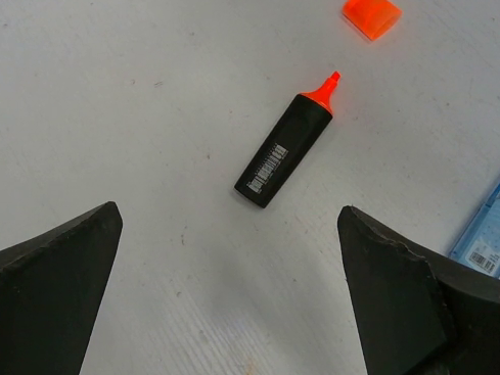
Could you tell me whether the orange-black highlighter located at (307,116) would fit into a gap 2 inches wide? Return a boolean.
true
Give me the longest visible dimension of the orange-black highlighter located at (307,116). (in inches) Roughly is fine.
about 4 inches
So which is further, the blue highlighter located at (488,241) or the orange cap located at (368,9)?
the orange cap
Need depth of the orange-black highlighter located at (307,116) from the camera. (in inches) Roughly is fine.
about 10 inches
